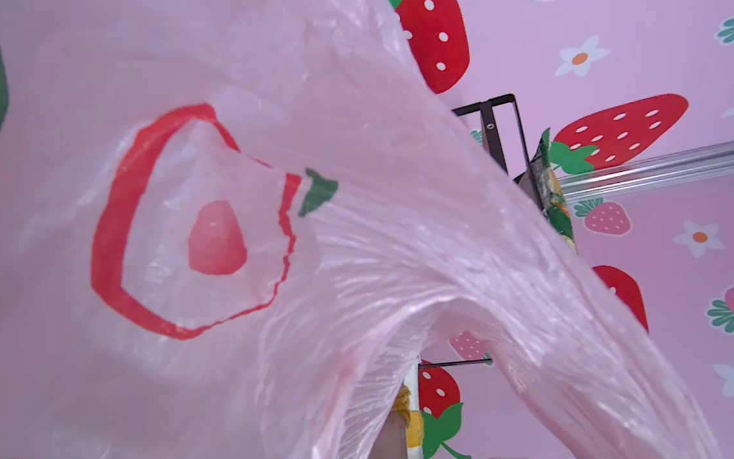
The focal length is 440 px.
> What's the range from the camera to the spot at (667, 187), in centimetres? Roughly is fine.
Depth: 86cm.
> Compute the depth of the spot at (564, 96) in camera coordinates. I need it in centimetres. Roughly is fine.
Estimated at 71cm.
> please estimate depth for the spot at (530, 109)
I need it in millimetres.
731mm.
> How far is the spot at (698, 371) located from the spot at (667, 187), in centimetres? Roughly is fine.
I'd say 30cm.
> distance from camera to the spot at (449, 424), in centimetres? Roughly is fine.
About 76cm from the camera.
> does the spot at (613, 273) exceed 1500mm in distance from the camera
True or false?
False
